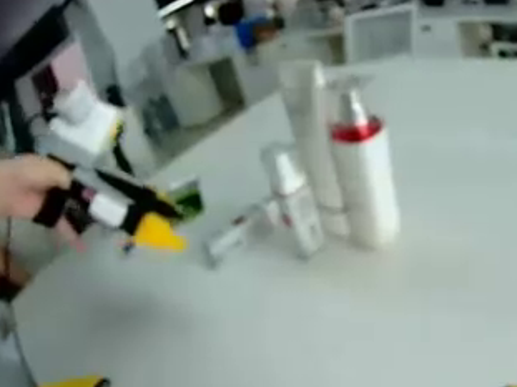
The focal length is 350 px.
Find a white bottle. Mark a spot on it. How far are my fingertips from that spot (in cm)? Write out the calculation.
Where the fingertips would meet: at (327, 369), depth ~ 12.8 cm
White bottle: at (359, 133), depth ~ 27.8 cm
Ahead = object depth - fingertip depth = 27.8 - 12.8 = 15.0 cm
Right of the fingertips ~ 3.9 cm
Down from the fingertips ~ -13.0 cm
Distance = sqrt(ahead**2 + right**2 + down**2) = sqrt(15.0**2 + 3.9**2 + (-13.0)**2) = 20.2 cm
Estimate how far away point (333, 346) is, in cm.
27.0
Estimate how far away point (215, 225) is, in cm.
47.9
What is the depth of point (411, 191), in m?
0.413
